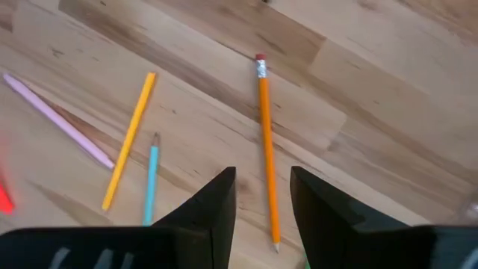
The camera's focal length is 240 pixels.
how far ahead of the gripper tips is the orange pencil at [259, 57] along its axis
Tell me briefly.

Looks like 118 mm.

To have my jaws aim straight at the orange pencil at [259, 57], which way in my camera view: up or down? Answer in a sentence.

Move the hand up.

